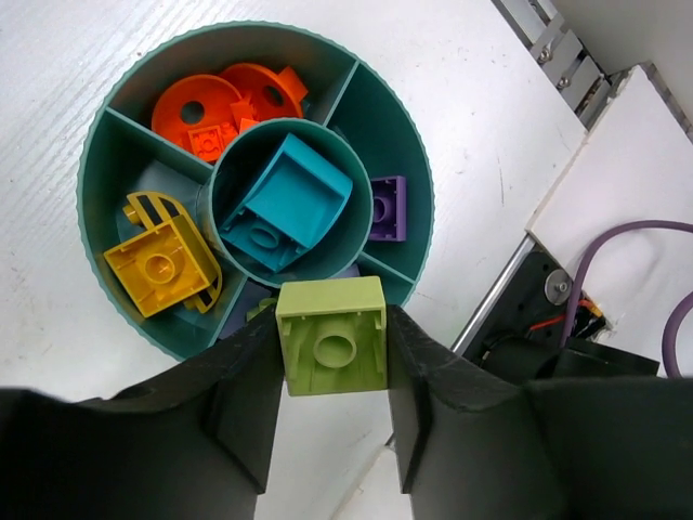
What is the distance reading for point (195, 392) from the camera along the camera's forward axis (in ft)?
0.24

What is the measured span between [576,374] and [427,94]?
20.7 centimetres

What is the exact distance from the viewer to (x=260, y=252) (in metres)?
0.18

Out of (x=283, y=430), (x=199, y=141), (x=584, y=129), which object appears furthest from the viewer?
(x=584, y=129)

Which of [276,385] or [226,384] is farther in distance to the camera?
[276,385]

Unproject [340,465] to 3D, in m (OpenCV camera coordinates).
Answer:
(-0.007, 0.143, 0.302)

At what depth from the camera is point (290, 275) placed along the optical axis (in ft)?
0.59

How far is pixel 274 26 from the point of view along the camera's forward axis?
6.60 inches

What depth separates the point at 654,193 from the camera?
1.293 feet

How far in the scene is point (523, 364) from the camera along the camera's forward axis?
0.925 ft

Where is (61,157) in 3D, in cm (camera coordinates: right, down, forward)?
(-15.3, -5.8, 22.3)

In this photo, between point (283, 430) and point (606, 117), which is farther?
point (606, 117)

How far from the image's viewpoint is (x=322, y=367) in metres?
0.14

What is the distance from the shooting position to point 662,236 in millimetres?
407

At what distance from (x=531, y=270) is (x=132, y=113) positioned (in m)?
0.30

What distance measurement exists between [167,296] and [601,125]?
0.37 metres

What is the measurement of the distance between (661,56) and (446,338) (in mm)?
309
